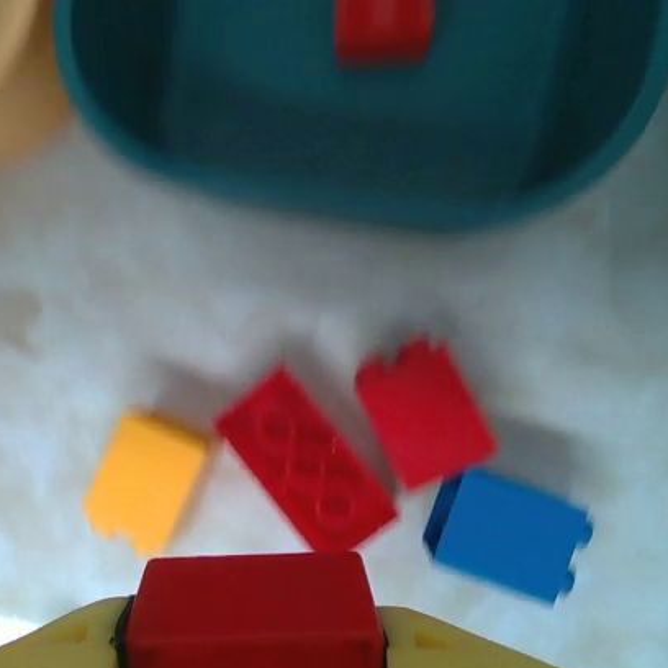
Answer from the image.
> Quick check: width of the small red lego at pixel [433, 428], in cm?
3.1 centimeters, roughly.
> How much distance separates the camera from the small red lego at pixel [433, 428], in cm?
The camera is 19.9 centimeters from the small red lego at pixel [433, 428].
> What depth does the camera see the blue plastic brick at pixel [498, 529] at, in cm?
About 19.7 centimeters.
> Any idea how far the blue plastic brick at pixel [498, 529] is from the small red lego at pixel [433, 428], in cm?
The distance is about 3.7 centimeters.
